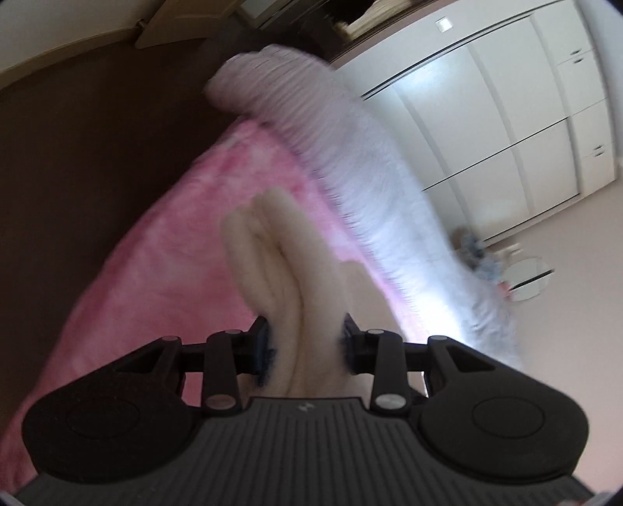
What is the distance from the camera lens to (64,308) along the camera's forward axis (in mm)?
546

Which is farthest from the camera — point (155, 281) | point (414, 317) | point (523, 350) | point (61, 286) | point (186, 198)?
point (523, 350)

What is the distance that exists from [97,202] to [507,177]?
251.9 centimetres

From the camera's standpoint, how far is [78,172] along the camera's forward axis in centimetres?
66.7

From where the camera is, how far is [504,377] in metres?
0.061

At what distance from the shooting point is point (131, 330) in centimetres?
21.5

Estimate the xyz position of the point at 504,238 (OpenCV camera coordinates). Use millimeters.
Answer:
(1697, -110, 2154)

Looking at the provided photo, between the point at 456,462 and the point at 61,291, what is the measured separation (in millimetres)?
861

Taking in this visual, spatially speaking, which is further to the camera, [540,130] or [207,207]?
[540,130]

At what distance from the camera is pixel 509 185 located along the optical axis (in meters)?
1.897

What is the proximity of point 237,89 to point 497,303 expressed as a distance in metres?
1.685

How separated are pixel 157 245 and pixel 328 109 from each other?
18.96 inches

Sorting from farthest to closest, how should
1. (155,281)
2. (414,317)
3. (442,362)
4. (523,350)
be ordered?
(523,350)
(414,317)
(155,281)
(442,362)

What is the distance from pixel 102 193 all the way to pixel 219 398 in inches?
37.14

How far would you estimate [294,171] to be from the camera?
1.888 feet

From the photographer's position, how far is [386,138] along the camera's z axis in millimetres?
735

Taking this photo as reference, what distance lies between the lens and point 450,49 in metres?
1.398

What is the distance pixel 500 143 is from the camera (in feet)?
5.643

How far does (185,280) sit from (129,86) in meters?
1.128

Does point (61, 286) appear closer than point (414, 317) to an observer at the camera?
Yes

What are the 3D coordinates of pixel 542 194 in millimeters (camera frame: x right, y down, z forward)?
(1968, -479, 1859)

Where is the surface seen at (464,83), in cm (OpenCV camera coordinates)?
(103.2, -113.4, 152.5)

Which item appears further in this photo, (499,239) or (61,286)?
(499,239)
